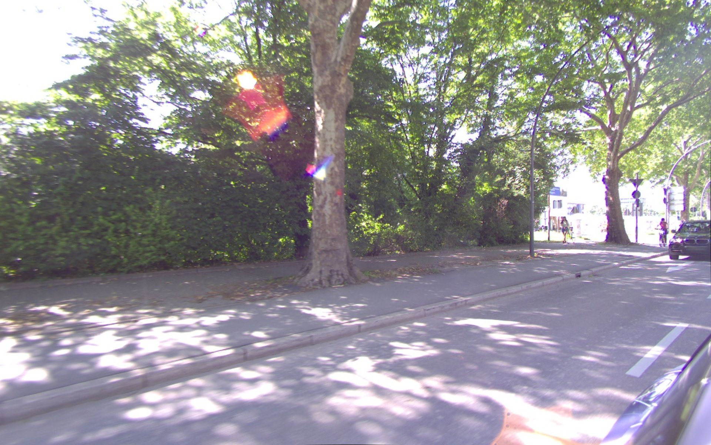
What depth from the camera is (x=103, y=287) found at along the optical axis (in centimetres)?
734

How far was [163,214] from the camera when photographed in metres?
9.00

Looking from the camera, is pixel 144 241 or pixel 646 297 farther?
pixel 144 241

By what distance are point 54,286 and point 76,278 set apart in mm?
388

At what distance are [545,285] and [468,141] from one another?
10.3 metres

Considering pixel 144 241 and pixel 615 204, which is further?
pixel 615 204

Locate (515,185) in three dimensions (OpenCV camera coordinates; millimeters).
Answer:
(9536, -1811, 21328)

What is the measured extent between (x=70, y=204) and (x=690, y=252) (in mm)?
21783

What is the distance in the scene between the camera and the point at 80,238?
789 cm

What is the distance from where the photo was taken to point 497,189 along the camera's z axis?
68.9ft

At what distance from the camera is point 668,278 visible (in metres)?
10.1

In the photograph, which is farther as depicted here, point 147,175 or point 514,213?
point 514,213

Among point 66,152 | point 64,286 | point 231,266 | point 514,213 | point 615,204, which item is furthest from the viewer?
point 615,204

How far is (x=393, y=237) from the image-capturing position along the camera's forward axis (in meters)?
15.0

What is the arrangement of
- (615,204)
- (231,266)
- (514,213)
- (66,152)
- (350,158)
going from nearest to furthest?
(66,152) → (231,266) → (350,158) → (514,213) → (615,204)

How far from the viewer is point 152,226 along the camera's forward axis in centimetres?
884

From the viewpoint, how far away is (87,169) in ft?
28.3

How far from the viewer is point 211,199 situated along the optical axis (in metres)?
9.57

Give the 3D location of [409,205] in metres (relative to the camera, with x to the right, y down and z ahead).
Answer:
(2.68, -0.55, 16.78)

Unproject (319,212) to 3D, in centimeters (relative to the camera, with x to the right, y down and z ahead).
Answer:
(-68, -12, 788)

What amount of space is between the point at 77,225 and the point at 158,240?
1.63 m

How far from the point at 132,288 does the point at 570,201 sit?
5302 centimetres

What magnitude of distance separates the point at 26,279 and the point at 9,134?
9.64 feet
